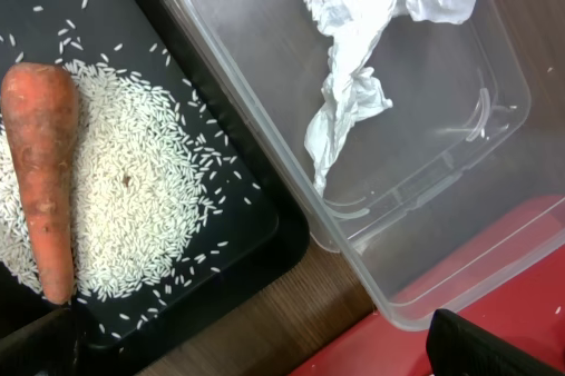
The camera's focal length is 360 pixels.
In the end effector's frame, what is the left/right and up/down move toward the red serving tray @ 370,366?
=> 94 mm to the right, 179 mm down
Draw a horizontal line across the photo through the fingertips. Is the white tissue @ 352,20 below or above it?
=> above
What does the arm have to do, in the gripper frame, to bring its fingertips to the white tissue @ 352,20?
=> 55 mm to the right, 74 mm up, 157 mm forward
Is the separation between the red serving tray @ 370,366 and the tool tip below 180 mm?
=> nope
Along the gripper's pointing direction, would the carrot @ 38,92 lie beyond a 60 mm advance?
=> yep
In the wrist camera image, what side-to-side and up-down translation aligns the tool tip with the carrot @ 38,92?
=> 111 mm to the left, 41 mm up
